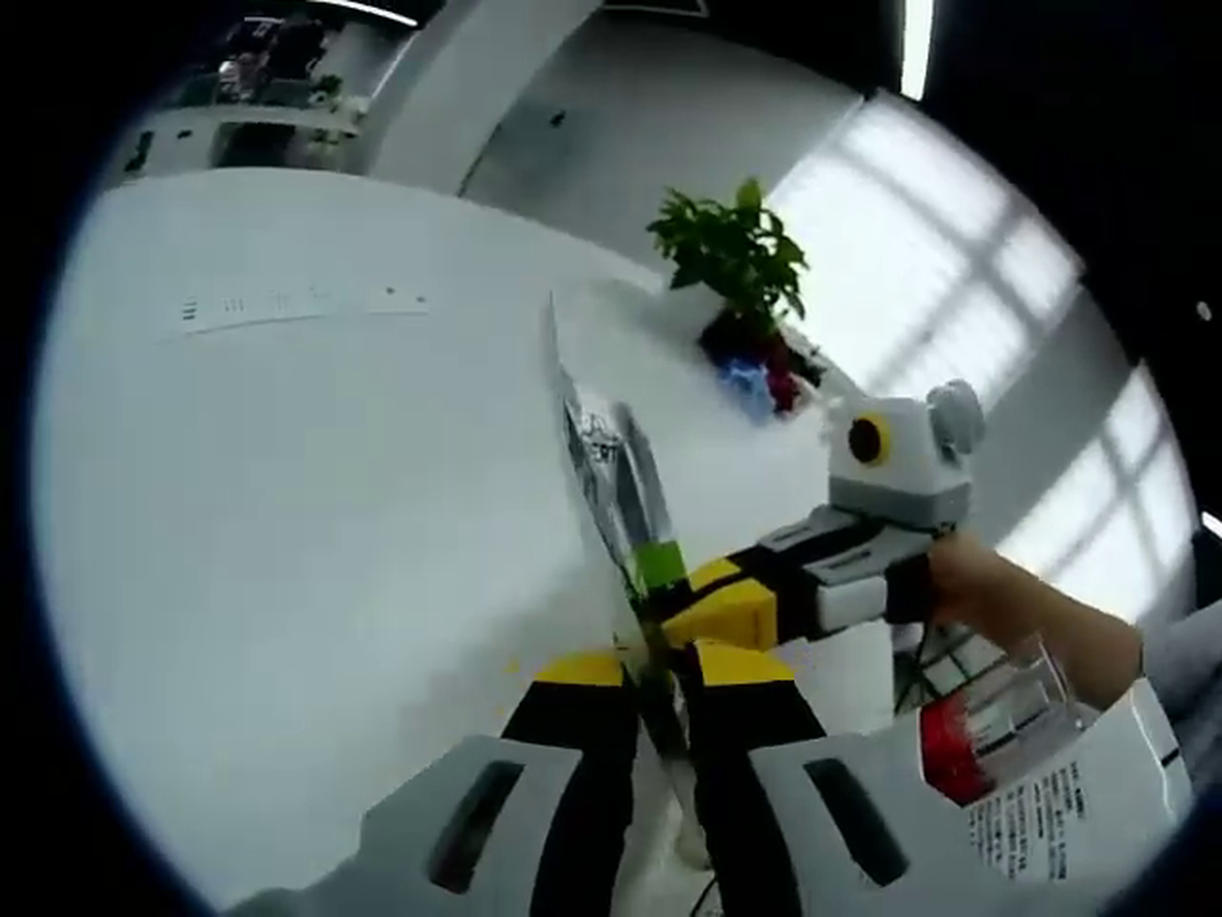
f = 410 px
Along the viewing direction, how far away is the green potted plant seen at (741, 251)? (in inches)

~28 inches

